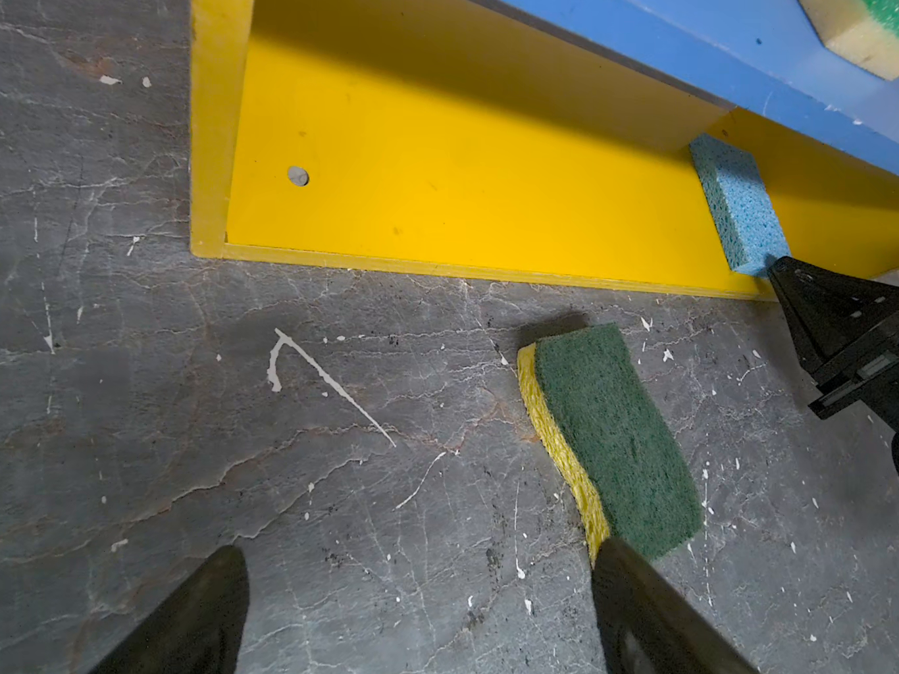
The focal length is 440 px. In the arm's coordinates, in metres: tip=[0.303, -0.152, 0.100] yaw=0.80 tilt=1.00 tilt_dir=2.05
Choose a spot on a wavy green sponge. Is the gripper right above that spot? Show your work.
Wavy green sponge: at (616, 439)
Where the gripper would land: (321, 567)
Gap right in the image ~ 0.139 m
Gap up in the image ~ 0.053 m
Image right, in the arm's axes = (cos(yaw), sin(yaw)) = (cos(0.80), sin(0.80)) = (0.697, 0.717)
Image up, in the arm's axes = (-sin(yaw), cos(yaw)) = (-0.717, 0.697)
Move = gap right * image right + gap up * image up = 0.139 * (0.697, 0.717) + 0.053 * (-0.717, 0.697) = (0.059, 0.137) m
Goal = tip + move = (0.303, -0.152) + (0.059, 0.137) = (0.362, -0.015) m
Length of the move = sqrt(0.059**2 + 0.137**2) = 0.149 m
Lined up (within 0.02 m)? 0.149 >= 0.02, so no
